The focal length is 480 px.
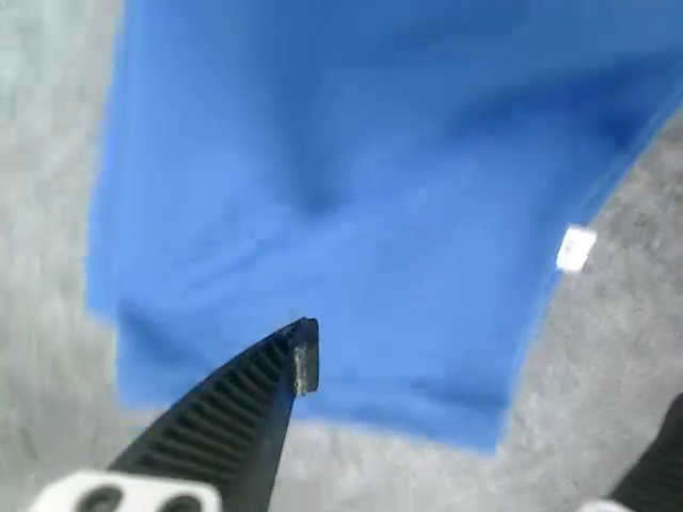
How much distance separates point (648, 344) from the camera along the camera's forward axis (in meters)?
0.19

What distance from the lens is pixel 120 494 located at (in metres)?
0.07

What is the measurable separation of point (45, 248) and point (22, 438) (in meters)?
0.10

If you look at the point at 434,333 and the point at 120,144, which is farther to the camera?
the point at 434,333

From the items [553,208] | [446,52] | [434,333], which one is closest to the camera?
[446,52]

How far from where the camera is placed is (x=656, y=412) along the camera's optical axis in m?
0.21

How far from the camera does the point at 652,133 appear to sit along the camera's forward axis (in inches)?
6.25

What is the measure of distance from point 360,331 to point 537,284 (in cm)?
7.1

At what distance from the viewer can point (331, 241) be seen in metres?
0.18

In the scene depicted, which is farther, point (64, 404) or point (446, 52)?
point (64, 404)

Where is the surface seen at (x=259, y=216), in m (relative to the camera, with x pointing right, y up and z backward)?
(-0.033, 0.015, -0.173)

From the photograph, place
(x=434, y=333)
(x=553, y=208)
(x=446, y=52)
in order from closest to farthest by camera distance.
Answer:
1. (x=446, y=52)
2. (x=553, y=208)
3. (x=434, y=333)

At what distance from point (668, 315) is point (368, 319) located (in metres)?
0.12

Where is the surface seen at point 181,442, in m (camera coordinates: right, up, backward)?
(-0.030, -0.033, -0.086)

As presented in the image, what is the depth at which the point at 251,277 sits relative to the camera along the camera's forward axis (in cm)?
18.4

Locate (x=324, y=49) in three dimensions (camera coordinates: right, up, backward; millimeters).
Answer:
(-8, 64, -150)

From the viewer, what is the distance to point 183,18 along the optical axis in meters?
0.15

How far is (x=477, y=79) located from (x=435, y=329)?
0.09 m

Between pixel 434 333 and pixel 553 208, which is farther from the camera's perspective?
pixel 434 333

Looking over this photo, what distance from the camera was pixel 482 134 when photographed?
0.524 ft

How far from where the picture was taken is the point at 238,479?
80 mm

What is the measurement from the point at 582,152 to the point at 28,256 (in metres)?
0.20

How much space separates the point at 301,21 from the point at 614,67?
0.10 meters
